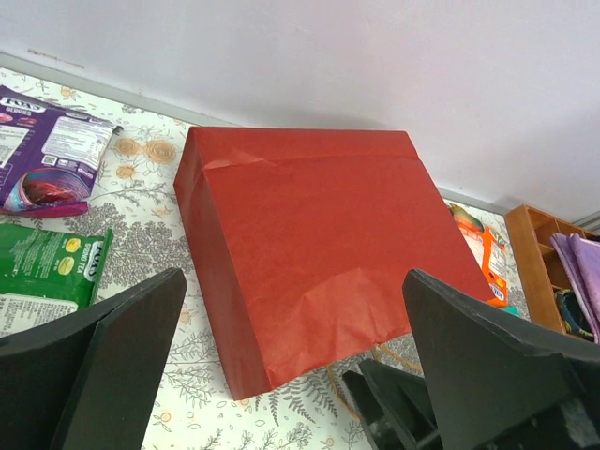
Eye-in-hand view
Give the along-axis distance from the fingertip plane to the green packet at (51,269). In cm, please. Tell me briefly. About 10.6cm.
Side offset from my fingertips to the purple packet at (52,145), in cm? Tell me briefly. My estimate is 26.6cm left.
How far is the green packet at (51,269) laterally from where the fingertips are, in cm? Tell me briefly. 23.0cm left to line up with the green packet at (51,269).
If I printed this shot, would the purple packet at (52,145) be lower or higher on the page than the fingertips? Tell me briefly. In the shot, the purple packet at (52,145) appears higher than the fingertips.
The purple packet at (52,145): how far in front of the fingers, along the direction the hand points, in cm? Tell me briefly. 24.0cm more.
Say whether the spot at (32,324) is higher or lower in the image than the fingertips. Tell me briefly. In the image, the spot at (32,324) appears lower than the fingertips.
